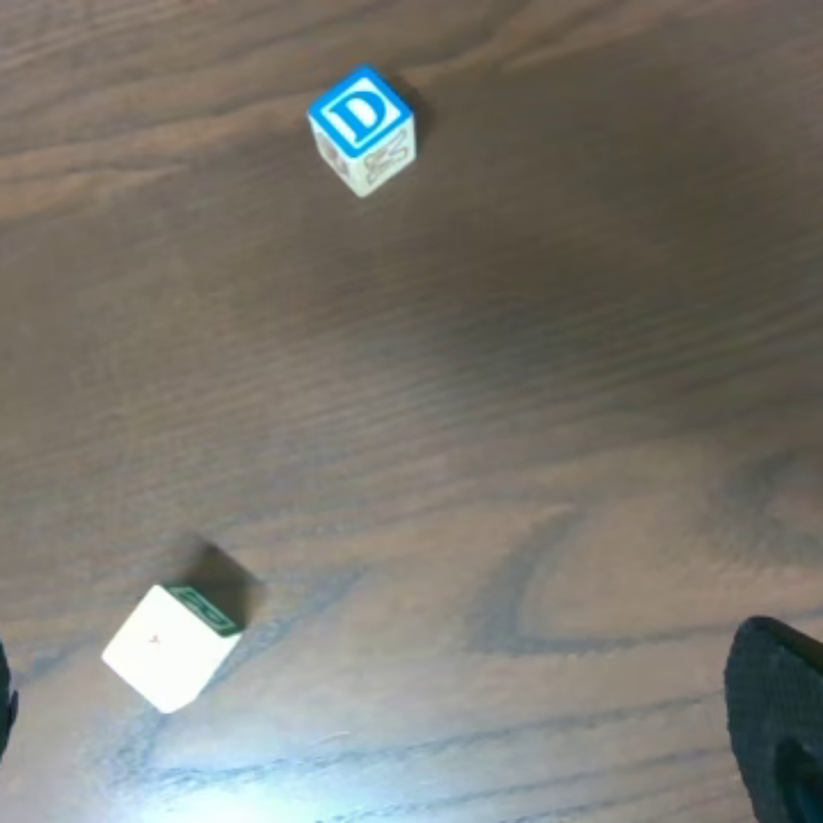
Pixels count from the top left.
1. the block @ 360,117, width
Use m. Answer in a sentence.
The breadth of the block @ 360,117 is about 0.034 metres.
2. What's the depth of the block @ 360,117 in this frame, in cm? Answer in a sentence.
The camera is separated from the block @ 360,117 by 27.6 centimetres.
